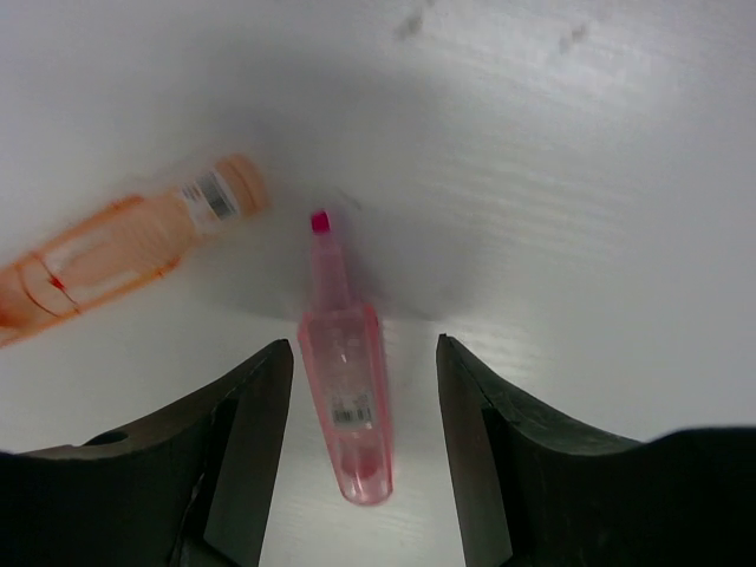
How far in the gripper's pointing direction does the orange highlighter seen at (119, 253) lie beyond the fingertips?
about 1.7 centimeters
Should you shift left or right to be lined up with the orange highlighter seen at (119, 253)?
left
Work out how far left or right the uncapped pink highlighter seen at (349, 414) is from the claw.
0.6 centimeters to the left
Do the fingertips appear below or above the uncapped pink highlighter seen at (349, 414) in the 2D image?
above
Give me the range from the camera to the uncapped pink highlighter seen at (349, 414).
about 16.1 centimeters
